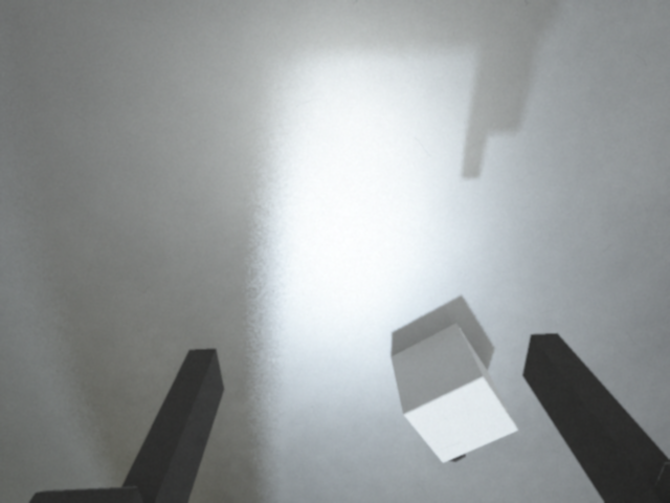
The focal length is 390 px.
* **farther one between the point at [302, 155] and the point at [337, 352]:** The point at [337, 352].
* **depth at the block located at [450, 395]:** 174 mm.
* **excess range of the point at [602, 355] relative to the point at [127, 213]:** 40 mm.
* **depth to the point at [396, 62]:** 153 mm.
